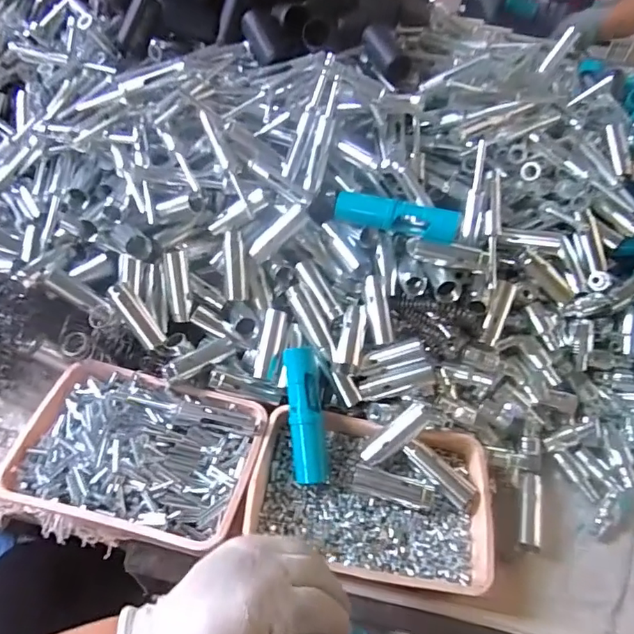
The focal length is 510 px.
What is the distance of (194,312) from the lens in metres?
0.513

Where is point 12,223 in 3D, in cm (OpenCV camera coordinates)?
(-32.4, -9.9, 54.1)

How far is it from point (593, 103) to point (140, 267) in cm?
62.7

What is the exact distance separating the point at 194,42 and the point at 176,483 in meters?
0.496

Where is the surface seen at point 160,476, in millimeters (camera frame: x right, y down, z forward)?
(-134, 137, 436)

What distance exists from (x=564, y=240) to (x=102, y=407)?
0.504 metres

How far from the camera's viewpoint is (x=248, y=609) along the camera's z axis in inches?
10.55

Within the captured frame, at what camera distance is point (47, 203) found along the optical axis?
0.555m

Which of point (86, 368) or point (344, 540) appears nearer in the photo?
point (344, 540)

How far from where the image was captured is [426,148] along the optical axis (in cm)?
56.1

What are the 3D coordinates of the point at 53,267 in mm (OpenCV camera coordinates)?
(-268, -51, 517)

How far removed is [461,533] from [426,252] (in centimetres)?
25.9

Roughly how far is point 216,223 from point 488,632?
0.451 metres

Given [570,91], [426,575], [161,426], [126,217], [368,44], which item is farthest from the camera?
[570,91]

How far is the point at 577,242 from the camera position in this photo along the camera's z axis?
551mm

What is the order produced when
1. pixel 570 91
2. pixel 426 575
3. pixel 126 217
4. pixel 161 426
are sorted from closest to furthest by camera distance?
pixel 426 575, pixel 161 426, pixel 126 217, pixel 570 91

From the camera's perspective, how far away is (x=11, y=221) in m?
0.542

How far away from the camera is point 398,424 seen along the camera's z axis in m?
0.458

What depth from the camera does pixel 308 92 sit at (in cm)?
53.1

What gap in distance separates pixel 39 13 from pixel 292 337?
52.8cm

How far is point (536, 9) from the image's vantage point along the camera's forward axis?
49.47 inches

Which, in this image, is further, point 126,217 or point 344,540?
point 126,217

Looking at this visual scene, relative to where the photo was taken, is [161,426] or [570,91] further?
[570,91]
